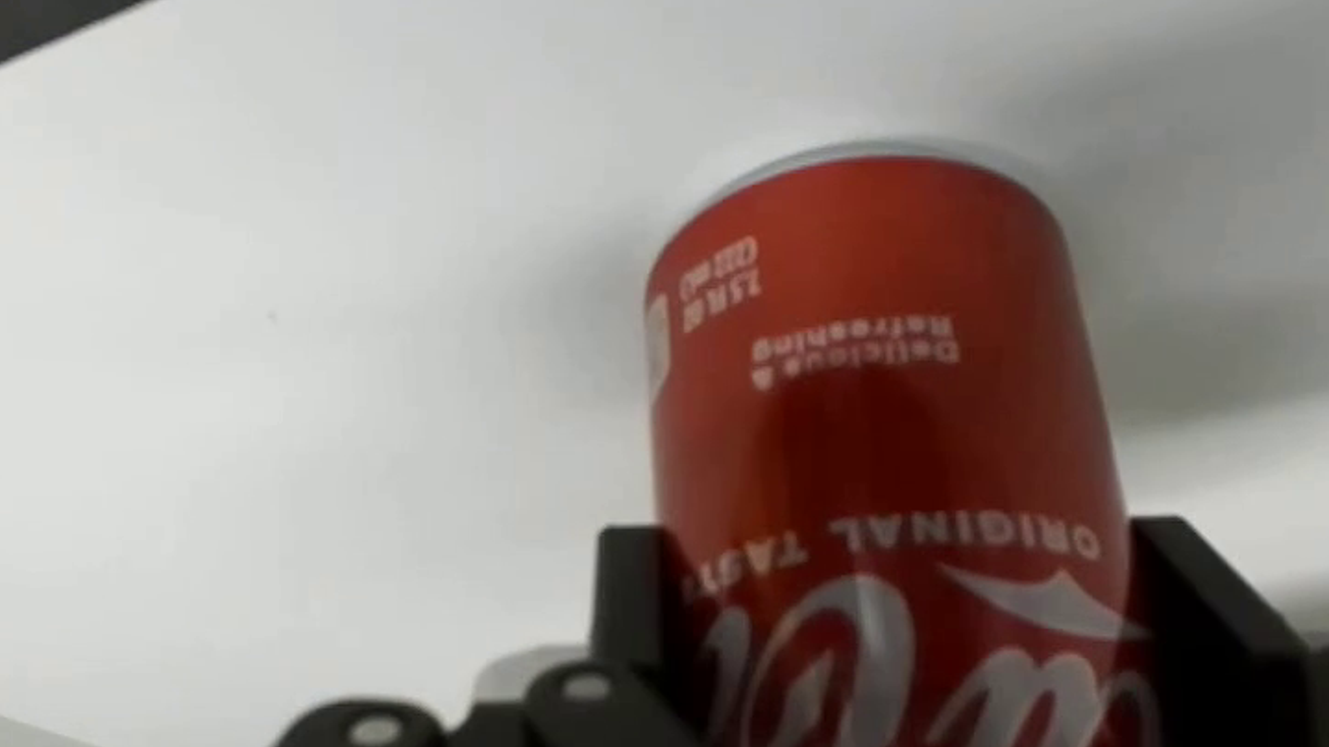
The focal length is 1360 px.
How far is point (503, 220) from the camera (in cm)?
17.5
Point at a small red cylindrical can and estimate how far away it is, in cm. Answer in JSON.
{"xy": [893, 514], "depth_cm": 13.8}
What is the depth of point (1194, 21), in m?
0.15
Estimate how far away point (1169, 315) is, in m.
0.20
